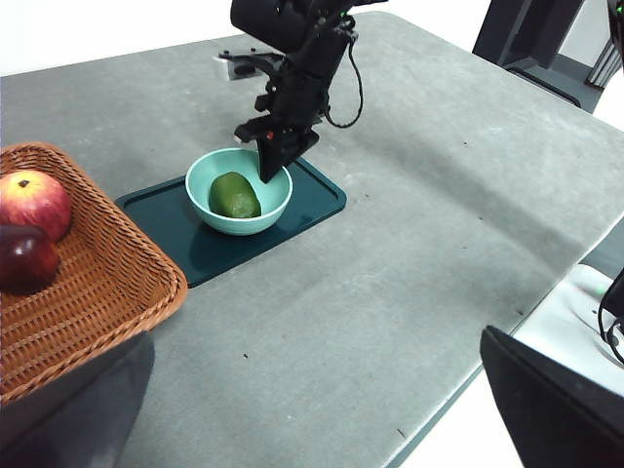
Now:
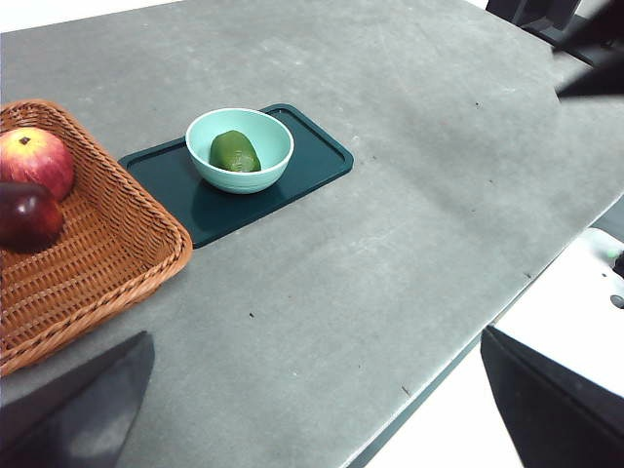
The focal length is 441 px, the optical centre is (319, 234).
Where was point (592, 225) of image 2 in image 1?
[581, 262]
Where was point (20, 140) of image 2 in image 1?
[20, 183]
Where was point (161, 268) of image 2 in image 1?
[156, 310]
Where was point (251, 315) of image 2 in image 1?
[245, 356]
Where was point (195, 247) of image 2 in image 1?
[190, 286]
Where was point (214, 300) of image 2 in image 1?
[208, 341]
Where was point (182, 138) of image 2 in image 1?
[180, 179]
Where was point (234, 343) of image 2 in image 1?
[228, 385]
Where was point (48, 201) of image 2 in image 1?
[44, 242]
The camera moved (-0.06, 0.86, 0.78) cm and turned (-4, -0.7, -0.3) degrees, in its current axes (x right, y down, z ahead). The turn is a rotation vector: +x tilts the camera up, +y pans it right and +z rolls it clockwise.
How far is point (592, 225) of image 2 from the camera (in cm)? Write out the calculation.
Same point in image 1: (581, 262)
Lens distortion: small
Corrected for the turn = (581, 262) rotated by (4, 0.7, 0.3) degrees = (588, 233)
Shift in y = 233 - 225 = 8 px, too small to triangulate
Estimated depth ≈ 59.2 cm
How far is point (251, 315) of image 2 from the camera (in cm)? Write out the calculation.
Same point in image 1: (245, 356)
Lens distortion: small
Corrected for the turn = (245, 356) rotated by (4, 0.7, 0.3) degrees = (251, 323)
Shift in y = 323 - 315 = 8 px, too small to triangulate
Estimated depth ≈ 42.8 cm
